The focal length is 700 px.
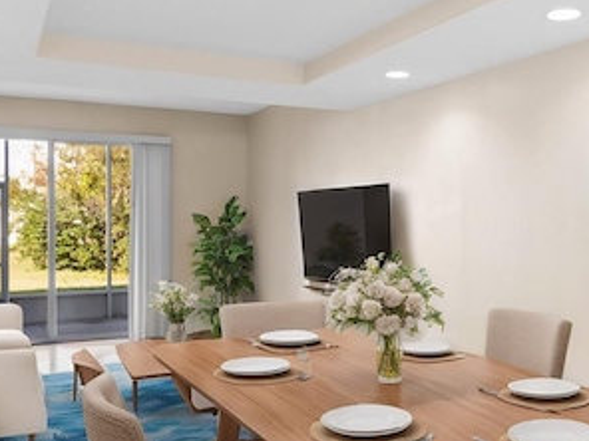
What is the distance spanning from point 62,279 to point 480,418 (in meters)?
7.05

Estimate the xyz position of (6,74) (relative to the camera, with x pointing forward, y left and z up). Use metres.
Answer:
(5.15, 1.92, 1.00)

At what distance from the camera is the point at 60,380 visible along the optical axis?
618cm

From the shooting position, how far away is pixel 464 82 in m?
4.60

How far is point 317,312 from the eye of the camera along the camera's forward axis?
3.67m

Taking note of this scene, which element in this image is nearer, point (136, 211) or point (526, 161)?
point (526, 161)

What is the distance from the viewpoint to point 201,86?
5453 millimetres

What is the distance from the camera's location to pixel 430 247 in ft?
16.4

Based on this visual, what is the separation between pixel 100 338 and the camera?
8.11 metres

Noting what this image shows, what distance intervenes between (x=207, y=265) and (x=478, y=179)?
4.16 m

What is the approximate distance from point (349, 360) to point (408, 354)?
0.78ft

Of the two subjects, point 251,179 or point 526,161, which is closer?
point 526,161

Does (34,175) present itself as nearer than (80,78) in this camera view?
No

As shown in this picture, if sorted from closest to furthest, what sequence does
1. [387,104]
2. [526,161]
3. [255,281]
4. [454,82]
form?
[526,161] < [454,82] < [387,104] < [255,281]

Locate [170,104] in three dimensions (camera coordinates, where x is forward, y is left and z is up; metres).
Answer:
(7.79, 1.29, 1.24)

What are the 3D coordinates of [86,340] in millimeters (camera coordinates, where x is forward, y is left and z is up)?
(8031, 2205, -1312)

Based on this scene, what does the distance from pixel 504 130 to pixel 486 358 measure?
1.91 metres

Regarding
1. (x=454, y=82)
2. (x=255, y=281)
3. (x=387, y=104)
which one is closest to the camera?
(x=454, y=82)

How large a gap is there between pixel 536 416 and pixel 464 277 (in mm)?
2768

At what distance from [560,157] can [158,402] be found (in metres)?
3.34

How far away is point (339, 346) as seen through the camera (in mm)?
2954

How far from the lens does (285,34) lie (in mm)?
4457

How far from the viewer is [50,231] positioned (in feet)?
26.2
